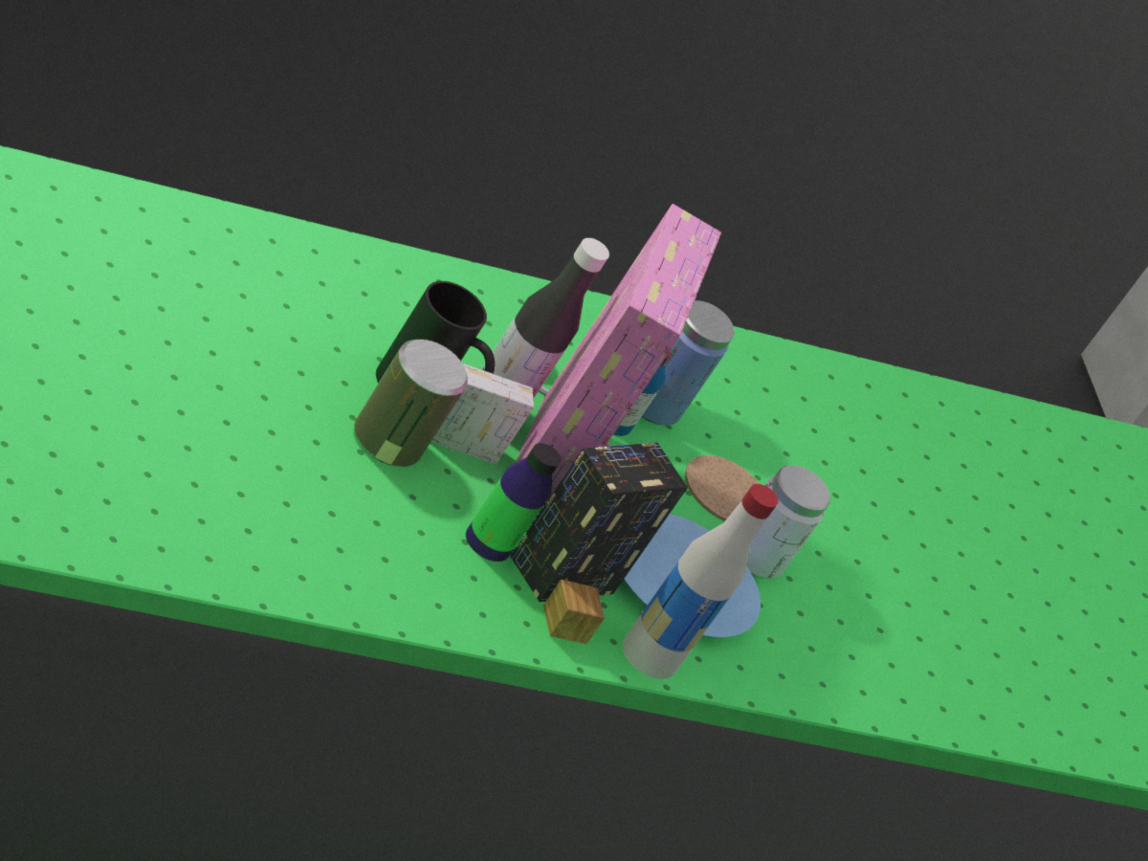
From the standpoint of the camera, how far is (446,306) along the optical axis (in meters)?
4.315

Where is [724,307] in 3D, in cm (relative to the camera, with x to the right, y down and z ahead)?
(20.2, -16.4, 582.5)

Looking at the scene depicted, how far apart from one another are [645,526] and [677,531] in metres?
0.181

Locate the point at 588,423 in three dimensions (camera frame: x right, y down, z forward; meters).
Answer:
(0.014, -0.007, 4.193)

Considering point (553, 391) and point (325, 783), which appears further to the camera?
point (325, 783)

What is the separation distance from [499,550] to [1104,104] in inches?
107.89

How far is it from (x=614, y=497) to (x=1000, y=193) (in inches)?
93.47

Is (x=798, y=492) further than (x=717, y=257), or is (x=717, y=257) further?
(x=717, y=257)

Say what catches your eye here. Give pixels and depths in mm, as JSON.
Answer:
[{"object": "bottle", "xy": [513, 504], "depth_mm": 4162}, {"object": "jar", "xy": [691, 362], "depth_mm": 4433}]

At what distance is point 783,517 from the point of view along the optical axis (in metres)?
4.336

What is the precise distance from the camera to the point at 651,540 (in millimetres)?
4339

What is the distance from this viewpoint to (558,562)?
13.685ft

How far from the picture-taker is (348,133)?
5.696m

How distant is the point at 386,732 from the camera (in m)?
4.899

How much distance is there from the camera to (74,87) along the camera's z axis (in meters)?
5.481

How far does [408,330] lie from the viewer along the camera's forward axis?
4280 millimetres

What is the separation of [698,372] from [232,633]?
2.425 ft

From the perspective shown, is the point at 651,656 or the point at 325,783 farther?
the point at 325,783
